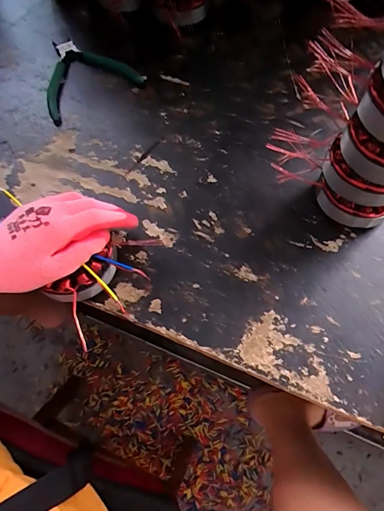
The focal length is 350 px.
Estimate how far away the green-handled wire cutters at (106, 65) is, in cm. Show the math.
Opposite edges: (48, 84), (144, 83)
Physical size ≈ 13.7 cm
Apparent size = √((144 - 48)² + (84 - 83)²) = 96 px
Depth = focal length · physical size / apparent size = 350 · 13.7 / 96 = 49.9 cm
